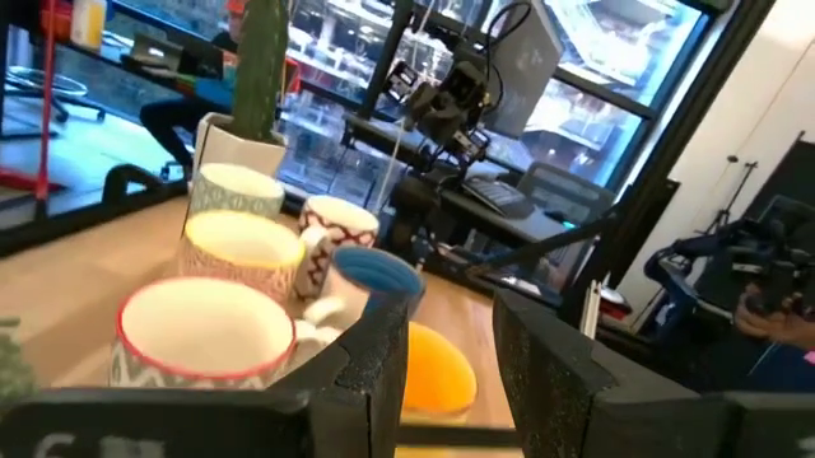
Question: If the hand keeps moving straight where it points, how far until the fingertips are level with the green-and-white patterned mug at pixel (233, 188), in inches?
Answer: about 11.5 inches

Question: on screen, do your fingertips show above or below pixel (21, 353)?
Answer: above

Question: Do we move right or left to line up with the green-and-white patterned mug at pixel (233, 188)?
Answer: left

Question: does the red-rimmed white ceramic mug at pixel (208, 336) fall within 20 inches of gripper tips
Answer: yes

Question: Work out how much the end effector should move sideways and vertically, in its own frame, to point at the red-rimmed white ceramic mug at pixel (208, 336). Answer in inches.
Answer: 5.2 inches to the left and 3.4 inches down

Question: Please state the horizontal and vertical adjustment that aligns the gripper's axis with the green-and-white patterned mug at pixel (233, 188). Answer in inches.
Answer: 7.2 inches to the left and 1.6 inches down

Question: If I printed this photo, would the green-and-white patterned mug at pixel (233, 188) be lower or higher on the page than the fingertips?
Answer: higher

